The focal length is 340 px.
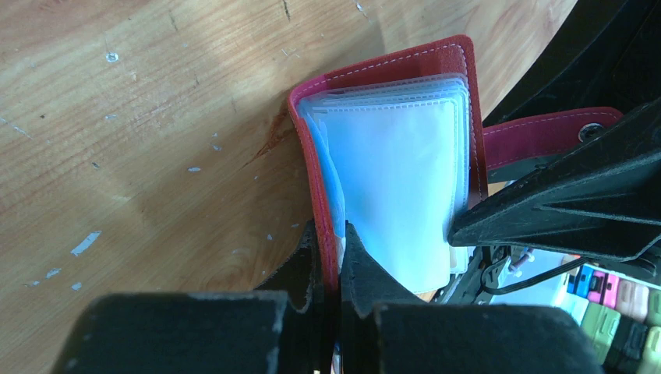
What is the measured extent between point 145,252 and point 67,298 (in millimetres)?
23

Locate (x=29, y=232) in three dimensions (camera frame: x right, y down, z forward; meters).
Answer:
(-0.082, 0.011, 0.089)

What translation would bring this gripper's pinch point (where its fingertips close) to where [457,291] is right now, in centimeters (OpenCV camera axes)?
(11.7, 7.9, 17.2)

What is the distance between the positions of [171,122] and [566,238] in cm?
16.4

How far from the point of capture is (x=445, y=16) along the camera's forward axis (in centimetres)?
20.8

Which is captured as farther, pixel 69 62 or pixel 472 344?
pixel 69 62

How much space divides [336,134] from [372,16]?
0.243ft

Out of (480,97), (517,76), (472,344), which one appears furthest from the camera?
(517,76)

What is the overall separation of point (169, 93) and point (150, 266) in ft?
0.189

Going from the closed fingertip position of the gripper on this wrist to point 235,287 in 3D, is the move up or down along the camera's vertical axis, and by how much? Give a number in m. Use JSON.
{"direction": "down", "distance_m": 0.023}

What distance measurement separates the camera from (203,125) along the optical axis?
11.6 centimetres

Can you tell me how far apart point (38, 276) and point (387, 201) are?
0.115 m

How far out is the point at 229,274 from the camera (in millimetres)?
136

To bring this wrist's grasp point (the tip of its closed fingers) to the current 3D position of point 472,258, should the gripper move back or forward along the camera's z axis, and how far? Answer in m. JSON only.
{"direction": "forward", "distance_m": 0.183}

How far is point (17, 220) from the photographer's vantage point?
8.7 centimetres

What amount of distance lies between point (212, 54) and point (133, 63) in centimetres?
2.5

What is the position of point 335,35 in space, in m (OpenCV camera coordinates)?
(0.000, -0.069, 0.149)

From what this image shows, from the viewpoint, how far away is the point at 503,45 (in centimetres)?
27.8

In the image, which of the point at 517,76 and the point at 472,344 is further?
the point at 517,76

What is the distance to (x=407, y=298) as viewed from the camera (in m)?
0.073

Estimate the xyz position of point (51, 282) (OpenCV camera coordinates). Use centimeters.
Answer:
(-8.1, 2.6, 9.4)

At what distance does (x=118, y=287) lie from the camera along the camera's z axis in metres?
0.107

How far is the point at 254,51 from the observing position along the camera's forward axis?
123 mm

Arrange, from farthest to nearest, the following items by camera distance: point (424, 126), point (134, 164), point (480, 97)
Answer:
point (480, 97), point (424, 126), point (134, 164)

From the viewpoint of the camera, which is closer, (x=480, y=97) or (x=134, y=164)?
(x=134, y=164)

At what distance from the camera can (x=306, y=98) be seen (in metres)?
0.133

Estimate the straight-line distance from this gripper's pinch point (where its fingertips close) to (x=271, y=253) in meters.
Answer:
0.029
